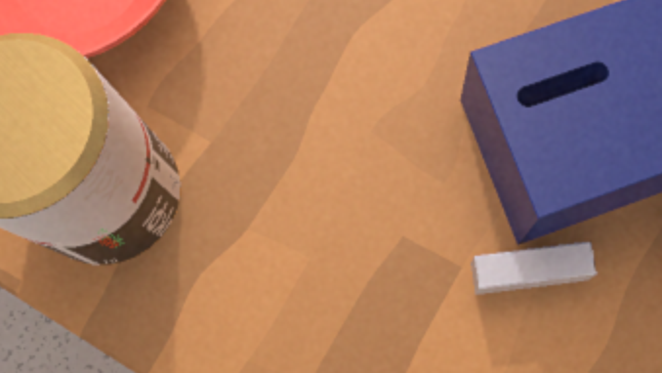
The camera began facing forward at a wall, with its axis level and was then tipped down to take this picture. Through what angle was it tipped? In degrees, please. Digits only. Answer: 77
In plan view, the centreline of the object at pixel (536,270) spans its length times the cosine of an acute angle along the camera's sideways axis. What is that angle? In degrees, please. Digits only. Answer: 6
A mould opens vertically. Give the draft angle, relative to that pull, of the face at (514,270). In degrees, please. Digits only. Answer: 90
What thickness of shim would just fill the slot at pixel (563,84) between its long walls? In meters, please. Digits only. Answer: 0.009
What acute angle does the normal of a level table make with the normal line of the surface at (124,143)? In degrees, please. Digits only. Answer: 90
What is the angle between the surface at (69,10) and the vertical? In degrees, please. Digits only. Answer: 90
